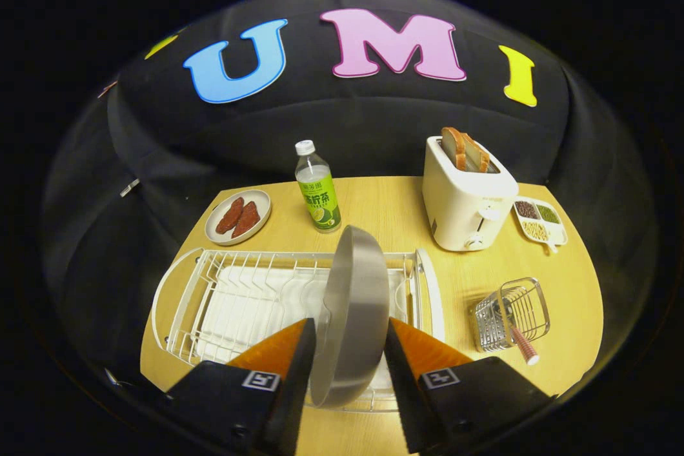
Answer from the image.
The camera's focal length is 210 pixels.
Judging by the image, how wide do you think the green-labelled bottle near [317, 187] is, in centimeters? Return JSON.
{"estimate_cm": 5.4}

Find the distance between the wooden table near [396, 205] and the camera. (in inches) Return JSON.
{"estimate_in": 18.5}

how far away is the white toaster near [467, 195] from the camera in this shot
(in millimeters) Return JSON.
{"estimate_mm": 255}

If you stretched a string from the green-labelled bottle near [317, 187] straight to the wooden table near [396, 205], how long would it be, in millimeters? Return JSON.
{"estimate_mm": 211}

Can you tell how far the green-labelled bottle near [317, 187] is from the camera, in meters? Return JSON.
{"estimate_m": 0.331}

